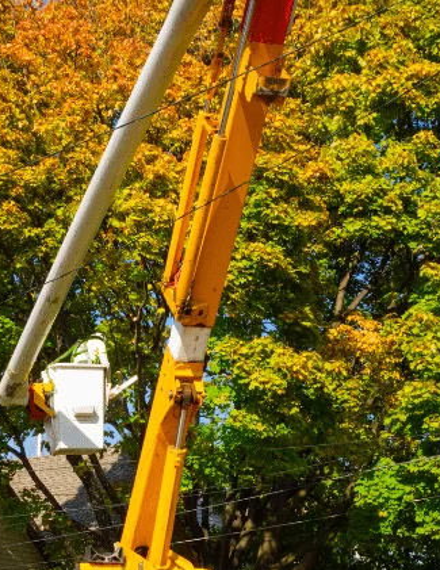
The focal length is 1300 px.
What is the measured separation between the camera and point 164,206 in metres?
20.7

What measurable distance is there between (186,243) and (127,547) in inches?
120

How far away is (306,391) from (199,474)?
2433 mm

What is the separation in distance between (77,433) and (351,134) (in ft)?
43.1

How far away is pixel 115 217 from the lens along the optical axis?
21.6m

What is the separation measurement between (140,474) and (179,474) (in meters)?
0.40

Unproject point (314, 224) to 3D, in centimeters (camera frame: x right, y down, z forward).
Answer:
(158, -101, 2190)

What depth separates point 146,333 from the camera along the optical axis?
74.6ft

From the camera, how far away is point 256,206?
21.5 m

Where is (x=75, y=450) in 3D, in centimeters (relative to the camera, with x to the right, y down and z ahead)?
(-142, 162, 1268)

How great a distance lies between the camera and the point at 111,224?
69.0 ft

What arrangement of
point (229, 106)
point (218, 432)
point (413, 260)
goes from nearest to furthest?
point (229, 106) → point (218, 432) → point (413, 260)

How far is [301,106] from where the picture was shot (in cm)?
2533

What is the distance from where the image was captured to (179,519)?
951 inches

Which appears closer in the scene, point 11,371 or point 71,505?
point 11,371

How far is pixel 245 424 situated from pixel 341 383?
224 cm

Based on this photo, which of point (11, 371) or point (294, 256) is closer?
point (11, 371)

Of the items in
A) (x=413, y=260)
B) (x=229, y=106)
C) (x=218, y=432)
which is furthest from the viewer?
(x=413, y=260)

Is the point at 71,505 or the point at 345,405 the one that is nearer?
the point at 345,405

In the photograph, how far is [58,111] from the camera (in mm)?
22473

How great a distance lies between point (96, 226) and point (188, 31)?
1979 millimetres

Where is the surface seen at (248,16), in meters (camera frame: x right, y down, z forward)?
(0.25, -2.36, 11.63)

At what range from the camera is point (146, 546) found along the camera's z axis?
12686mm
